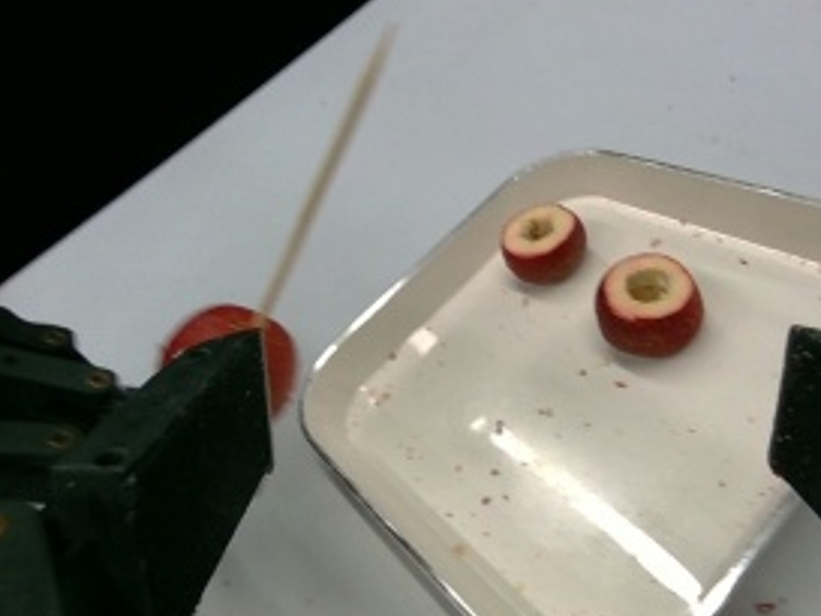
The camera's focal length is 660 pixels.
<question>To widen the gap between the cored hawthorn slice at (648, 292) and the thin wooden skewer at (368, 82) by moving only the cored hawthorn slice at (648, 292), should it be shoved right or left in the image?</question>
<answer>Right.</answer>
<question>If you scatter-plot the objects' pixel coordinates on matplotlib's default y-up axes without inverting them, which of the cored hawthorn slice at (648, 292) or the thin wooden skewer at (368, 82) is plotted lower?</question>
<answer>The thin wooden skewer.</answer>
<question>Which edge should a side-to-side scan start from, right or left, if the thin wooden skewer at (368, 82) is meant to come after the cored hawthorn slice at (648, 292)?</question>
<answer>Right.</answer>
<question>Suppose the thin wooden skewer at (368, 82) were placed in the cored hawthorn slice at (648, 292)'s spot. Would it appear larger in the camera image than it does now?</question>
<answer>Yes.</answer>
